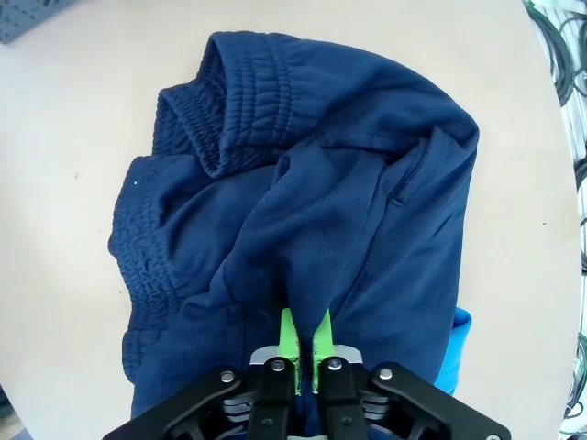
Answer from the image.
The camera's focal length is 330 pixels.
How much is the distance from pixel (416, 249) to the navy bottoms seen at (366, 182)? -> ~41mm
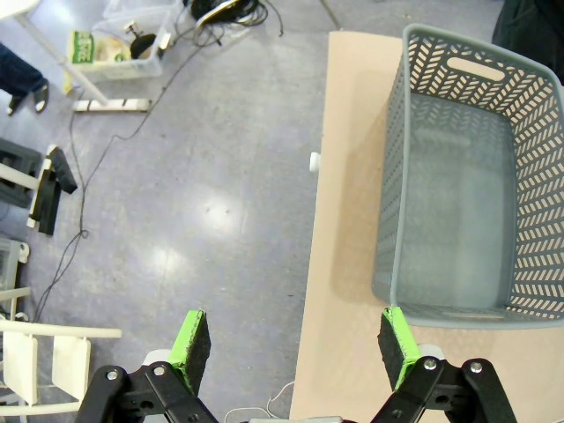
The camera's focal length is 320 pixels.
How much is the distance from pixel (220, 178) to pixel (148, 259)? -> ~466mm
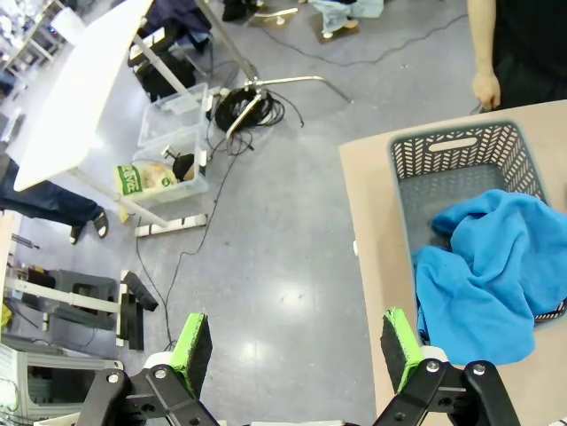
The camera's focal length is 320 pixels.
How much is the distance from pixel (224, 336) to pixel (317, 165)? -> ~964mm
